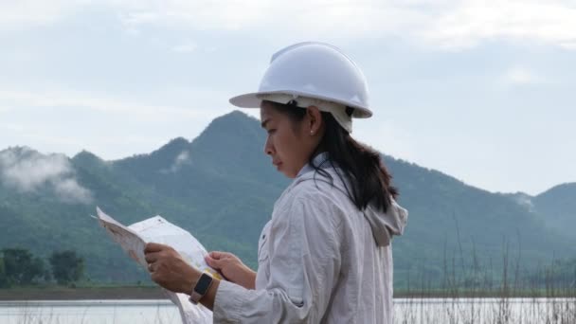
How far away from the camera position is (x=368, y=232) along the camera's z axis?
1959 millimetres

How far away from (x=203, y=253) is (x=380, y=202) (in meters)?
0.56

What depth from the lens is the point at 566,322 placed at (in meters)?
7.16

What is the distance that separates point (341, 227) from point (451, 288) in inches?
213

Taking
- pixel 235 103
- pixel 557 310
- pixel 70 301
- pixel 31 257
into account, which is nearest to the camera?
pixel 235 103

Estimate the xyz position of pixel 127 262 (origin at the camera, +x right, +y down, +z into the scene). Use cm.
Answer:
(-1055, 663, 6575)

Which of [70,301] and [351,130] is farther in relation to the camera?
[70,301]

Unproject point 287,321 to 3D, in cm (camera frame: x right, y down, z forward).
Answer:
(0, 28, 179)

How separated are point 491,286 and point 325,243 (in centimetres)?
507

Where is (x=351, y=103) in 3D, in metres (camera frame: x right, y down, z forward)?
(0.13, -0.12, 2.05)

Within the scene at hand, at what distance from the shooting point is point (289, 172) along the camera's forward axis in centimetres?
206

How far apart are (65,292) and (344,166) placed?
164ft

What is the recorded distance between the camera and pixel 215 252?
2342 millimetres

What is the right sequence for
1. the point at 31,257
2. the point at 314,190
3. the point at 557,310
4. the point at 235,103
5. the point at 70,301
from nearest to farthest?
the point at 314,190
the point at 235,103
the point at 557,310
the point at 70,301
the point at 31,257

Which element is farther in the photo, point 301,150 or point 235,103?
point 235,103

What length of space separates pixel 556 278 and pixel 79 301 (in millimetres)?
39890

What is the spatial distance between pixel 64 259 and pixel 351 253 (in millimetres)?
53866

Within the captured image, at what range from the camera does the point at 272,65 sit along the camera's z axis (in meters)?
2.11

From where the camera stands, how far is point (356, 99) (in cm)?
208

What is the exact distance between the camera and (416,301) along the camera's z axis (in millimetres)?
7480

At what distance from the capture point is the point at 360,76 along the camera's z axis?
2131 millimetres

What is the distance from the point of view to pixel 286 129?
2023 mm

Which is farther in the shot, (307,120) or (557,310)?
(557,310)
